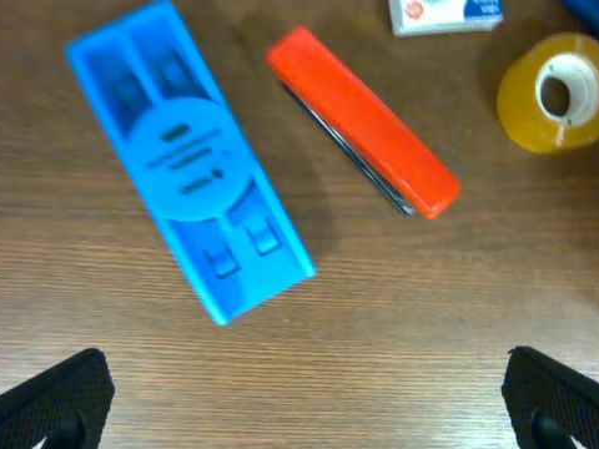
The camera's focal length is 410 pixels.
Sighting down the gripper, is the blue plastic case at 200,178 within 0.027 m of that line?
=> no
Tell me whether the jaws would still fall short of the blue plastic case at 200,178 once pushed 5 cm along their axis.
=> yes
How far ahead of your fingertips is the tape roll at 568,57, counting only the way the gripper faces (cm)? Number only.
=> 14.1
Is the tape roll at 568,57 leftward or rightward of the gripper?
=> right
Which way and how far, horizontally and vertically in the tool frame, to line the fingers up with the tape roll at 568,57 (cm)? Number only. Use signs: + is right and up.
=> [12.5, 5.9]
